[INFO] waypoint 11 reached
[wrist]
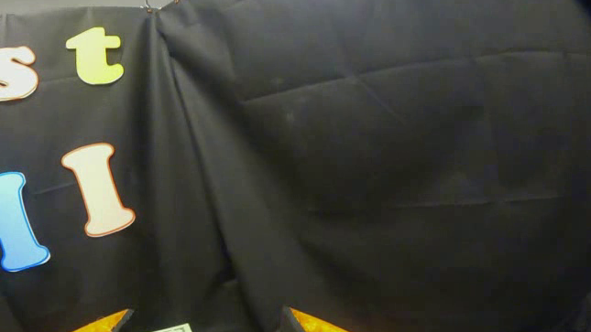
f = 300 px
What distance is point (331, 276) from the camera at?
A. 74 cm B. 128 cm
A. 74 cm
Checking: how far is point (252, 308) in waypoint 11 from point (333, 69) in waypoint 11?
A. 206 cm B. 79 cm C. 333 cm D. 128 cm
B. 79 cm
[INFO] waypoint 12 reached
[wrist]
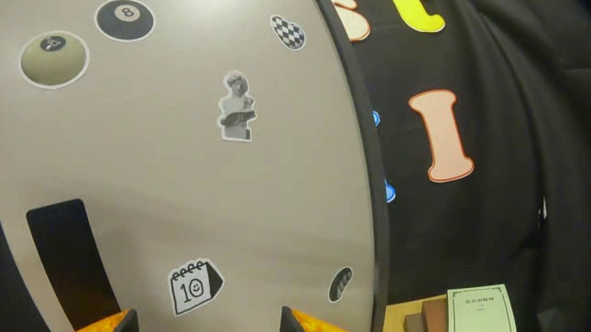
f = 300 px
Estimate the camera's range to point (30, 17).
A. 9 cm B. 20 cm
A. 9 cm
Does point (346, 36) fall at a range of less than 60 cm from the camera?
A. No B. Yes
B. Yes
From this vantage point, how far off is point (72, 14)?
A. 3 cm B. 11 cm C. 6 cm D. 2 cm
B. 11 cm
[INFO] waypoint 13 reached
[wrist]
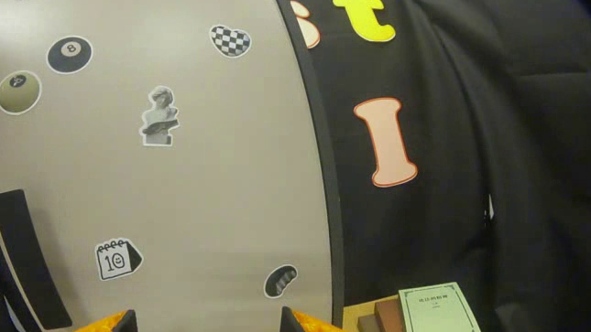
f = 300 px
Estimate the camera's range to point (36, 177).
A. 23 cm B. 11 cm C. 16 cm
C. 16 cm
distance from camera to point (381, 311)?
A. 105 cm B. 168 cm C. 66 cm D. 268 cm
C. 66 cm
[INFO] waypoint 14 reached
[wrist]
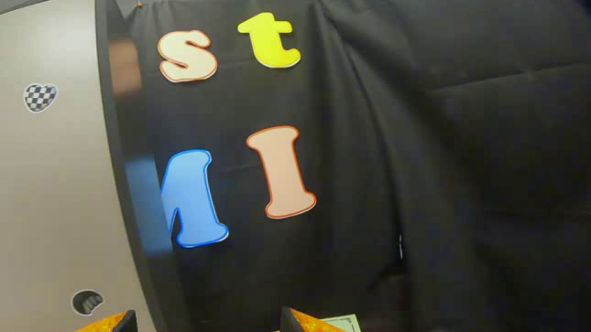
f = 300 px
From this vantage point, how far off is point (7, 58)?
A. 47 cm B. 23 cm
B. 23 cm
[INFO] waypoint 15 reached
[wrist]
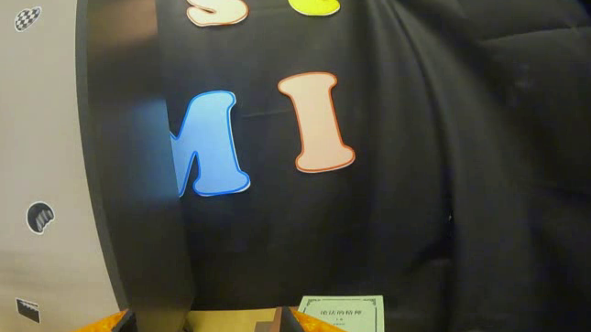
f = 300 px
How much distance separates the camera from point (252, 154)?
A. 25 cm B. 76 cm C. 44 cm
B. 76 cm
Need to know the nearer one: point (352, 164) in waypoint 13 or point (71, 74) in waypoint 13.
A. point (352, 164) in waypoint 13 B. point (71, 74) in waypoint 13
B. point (71, 74) in waypoint 13
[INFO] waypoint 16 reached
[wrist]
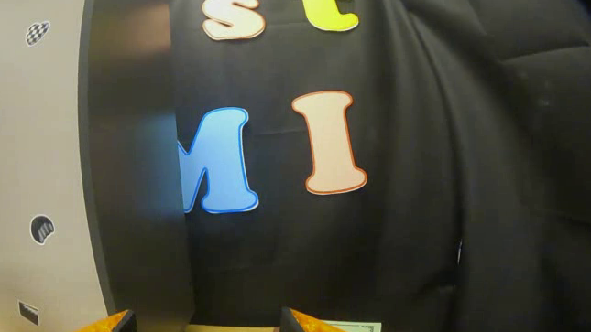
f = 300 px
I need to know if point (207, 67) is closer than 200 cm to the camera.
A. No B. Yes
B. Yes
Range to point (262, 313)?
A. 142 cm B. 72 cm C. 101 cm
B. 72 cm
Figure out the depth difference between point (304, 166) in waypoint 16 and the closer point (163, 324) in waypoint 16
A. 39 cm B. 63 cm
A. 39 cm
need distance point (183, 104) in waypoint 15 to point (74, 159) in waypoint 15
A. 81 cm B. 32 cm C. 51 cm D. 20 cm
C. 51 cm
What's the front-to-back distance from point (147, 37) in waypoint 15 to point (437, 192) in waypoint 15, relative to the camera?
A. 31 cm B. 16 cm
A. 31 cm
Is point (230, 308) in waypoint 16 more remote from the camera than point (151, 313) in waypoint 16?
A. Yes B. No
A. Yes
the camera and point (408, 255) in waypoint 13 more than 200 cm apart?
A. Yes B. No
B. No
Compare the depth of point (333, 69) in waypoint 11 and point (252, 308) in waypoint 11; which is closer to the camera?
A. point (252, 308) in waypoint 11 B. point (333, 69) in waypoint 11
B. point (333, 69) in waypoint 11
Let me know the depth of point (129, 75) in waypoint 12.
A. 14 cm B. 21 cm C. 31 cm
A. 14 cm
